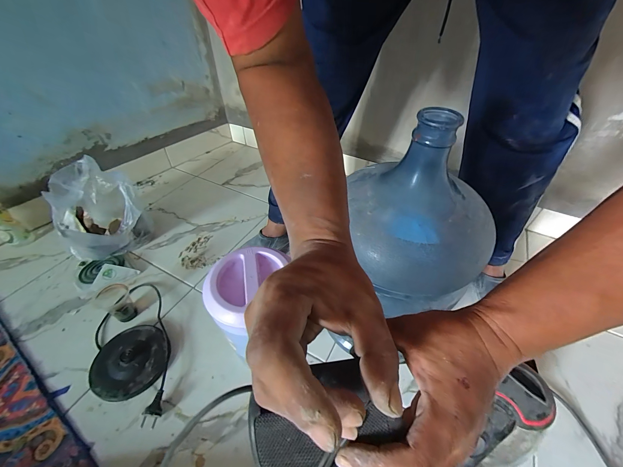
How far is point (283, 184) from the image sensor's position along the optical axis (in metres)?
0.244

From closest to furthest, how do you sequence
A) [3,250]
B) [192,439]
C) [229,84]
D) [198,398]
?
[192,439] → [198,398] → [3,250] → [229,84]

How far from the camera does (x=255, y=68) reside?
0.868ft

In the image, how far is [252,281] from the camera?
429 millimetres

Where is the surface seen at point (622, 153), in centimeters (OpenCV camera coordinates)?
(77.9, -20.0, 66.3)

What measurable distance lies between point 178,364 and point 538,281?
0.651 meters

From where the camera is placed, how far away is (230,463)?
0.466 metres

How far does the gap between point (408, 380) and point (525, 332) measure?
15.8 cm

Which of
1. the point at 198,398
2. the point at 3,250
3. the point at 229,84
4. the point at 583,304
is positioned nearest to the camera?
the point at 583,304

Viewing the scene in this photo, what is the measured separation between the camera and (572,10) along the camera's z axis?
35.0cm

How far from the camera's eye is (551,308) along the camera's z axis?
0.182 m

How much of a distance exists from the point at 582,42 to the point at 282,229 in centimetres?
65.0

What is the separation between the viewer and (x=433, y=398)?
0.171 metres

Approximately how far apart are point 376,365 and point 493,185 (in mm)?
556

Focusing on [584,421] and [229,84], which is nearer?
[584,421]

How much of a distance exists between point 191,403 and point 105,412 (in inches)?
6.53

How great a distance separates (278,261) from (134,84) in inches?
33.27

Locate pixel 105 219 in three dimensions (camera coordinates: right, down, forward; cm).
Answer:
(-59.3, -3.9, 76.2)

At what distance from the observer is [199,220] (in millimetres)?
909

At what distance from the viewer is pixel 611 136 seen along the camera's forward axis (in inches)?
26.23

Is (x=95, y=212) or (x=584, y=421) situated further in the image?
(x=95, y=212)

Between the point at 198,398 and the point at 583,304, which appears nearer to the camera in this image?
the point at 583,304

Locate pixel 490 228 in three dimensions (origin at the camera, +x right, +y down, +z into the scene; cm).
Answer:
(26.2, -0.7, 38.7)
